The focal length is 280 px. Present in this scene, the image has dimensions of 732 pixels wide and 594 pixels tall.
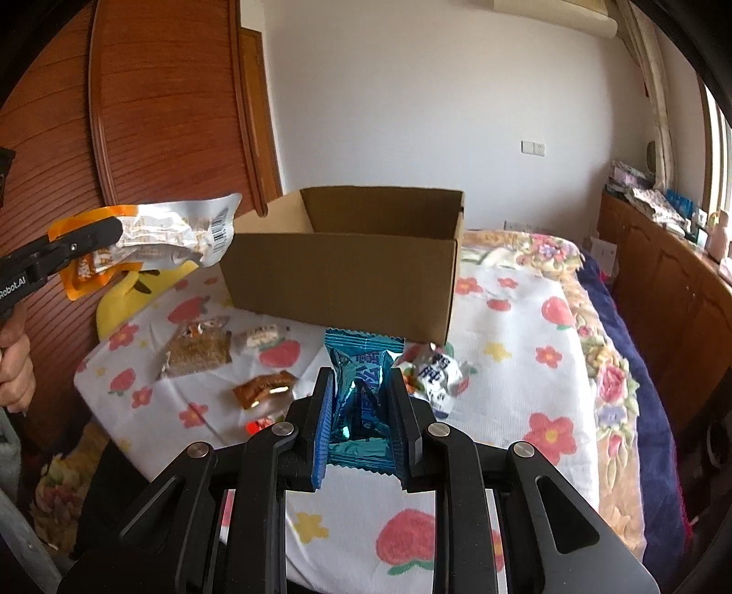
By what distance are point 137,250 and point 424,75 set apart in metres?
1.978

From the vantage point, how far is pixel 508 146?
145.7cm

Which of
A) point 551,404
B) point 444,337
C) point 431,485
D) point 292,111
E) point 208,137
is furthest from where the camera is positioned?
point 292,111

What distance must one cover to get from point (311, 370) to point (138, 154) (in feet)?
2.937

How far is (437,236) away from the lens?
447 mm

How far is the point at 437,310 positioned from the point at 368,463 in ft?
0.661

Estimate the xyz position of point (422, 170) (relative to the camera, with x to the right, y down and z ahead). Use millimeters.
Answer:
(446, -921, 1772)

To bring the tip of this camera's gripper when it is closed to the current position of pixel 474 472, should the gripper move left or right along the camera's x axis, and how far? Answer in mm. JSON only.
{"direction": "right", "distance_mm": 27}

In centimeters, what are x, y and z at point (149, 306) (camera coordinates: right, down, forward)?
(-38.1, 0.8, 41.2)

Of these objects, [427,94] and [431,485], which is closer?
[431,485]

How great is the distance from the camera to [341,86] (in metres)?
1.572

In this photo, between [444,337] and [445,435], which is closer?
[445,435]

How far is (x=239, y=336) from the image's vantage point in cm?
33.4

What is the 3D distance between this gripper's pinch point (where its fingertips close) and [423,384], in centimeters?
12.2

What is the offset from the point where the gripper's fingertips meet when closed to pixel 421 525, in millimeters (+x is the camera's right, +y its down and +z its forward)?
(41, 114, 14)

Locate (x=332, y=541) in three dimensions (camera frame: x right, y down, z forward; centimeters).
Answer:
(-1.7, 16.1, 13.8)

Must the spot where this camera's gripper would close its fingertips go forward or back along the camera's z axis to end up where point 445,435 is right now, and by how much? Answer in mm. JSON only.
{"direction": "back", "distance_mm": 58}

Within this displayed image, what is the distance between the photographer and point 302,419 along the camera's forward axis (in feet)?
0.270

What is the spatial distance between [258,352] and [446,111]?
1.888m

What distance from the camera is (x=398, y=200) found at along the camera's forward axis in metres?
0.441

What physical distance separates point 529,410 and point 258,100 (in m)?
2.355

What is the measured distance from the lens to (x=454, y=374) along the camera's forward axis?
0.802ft

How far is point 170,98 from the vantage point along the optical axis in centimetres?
61.6

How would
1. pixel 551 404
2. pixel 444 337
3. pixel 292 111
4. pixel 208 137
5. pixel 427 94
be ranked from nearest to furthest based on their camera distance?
1. pixel 551 404
2. pixel 444 337
3. pixel 208 137
4. pixel 427 94
5. pixel 292 111

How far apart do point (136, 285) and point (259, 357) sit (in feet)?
2.031

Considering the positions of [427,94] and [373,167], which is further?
[373,167]

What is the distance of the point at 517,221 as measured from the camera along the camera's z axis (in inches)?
67.78
